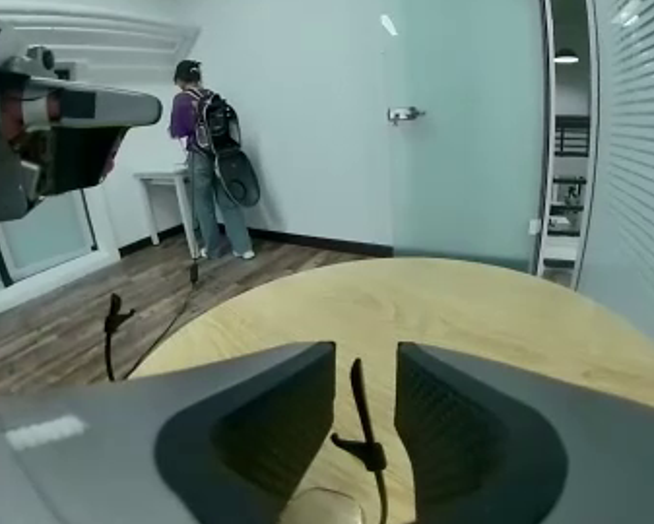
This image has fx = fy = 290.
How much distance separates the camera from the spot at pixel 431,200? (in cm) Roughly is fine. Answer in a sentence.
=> The range from the camera to the spot at pixel 431,200 is 166cm.
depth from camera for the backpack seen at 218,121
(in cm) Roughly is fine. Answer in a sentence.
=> Relative to the camera, the backpack seen at 218,121 sits at a depth of 202cm.
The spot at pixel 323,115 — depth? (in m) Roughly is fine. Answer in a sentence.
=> The estimated depth of the spot at pixel 323,115 from the camera is 1.83m.
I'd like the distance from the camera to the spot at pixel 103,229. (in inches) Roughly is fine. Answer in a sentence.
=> Measured from the camera, the spot at pixel 103,229 is 97in away.
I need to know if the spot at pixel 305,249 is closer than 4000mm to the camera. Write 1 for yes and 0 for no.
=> 1
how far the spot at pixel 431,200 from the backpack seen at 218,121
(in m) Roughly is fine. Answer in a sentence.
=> The distance separating the spot at pixel 431,200 and the backpack seen at 218,121 is roughly 1.67m.
